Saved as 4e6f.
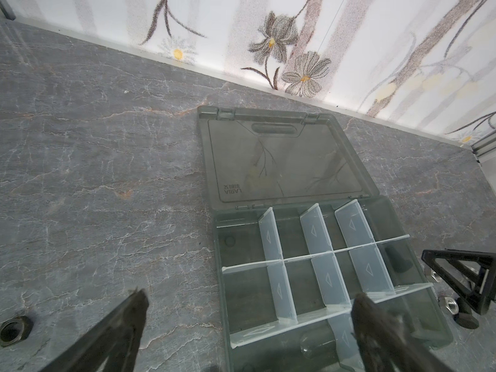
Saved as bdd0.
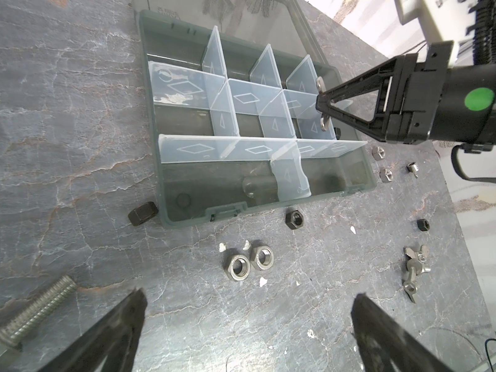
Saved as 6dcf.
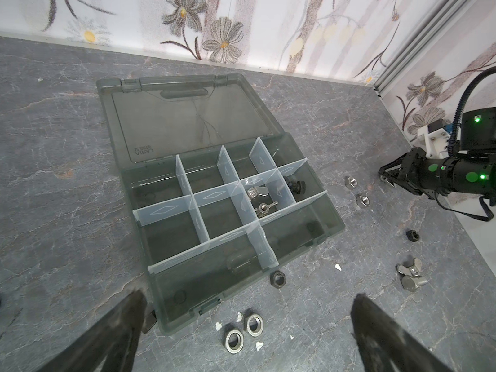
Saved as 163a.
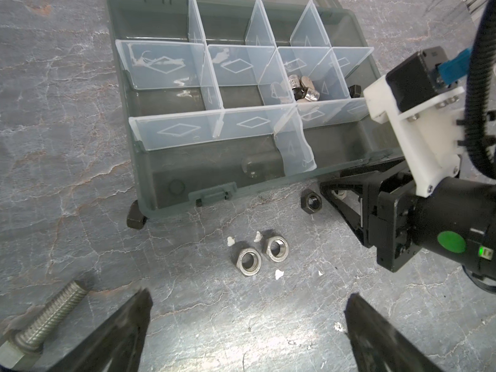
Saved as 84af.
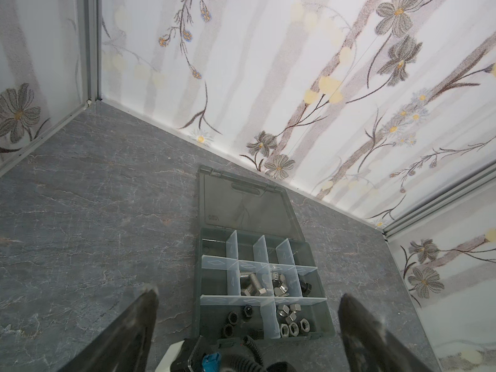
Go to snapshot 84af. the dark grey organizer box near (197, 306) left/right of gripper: Left
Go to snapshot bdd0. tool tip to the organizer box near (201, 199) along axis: 13.1 centimetres
